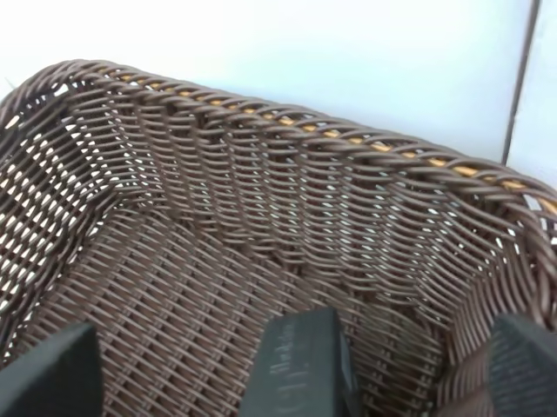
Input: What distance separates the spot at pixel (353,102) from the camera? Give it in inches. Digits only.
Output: 11.3
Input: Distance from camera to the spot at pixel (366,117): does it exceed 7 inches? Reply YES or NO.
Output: YES
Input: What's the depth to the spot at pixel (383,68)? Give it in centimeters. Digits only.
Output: 25.7
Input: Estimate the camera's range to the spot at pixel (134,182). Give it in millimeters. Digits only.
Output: 337
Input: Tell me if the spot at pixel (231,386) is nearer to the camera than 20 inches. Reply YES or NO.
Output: YES
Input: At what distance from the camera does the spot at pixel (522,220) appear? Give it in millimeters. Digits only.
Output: 211
